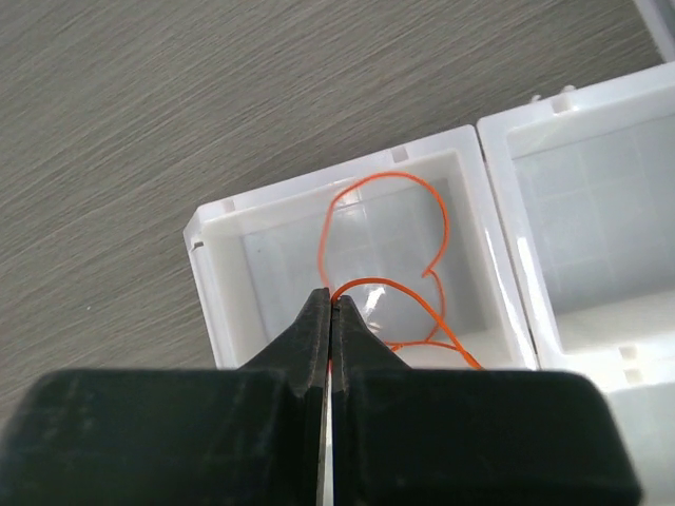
**What's the depth to the white tray at (210, 275) in metres?**
The depth of the white tray at (210, 275) is 0.249 metres.

**Would you say pixel (424, 287) or pixel (513, 420) is farther from the camera?**
Of the two, pixel (424, 287) and pixel (513, 420), the farther is pixel (424, 287).

**Tell me how far into the scene pixel (508, 230) sits, measured from the camera. (Unit: metres)**
Pixel (508, 230) is at a depth of 0.182 metres.

**How far does pixel (455, 113) lie from the point of view of this shot in metres?**
Pixel (455, 113) lies at roughly 0.261 metres from the camera.

**Could you estimate how much farther pixel (17, 260) is from the camera than pixel (644, 231) in metres?**
Measured from the camera, pixel (17, 260) sits behind pixel (644, 231) by 0.090 metres.

**Let me know the depth of pixel (42, 56). (Unit: metres)**
Pixel (42, 56) has a depth from the camera of 0.322 metres.

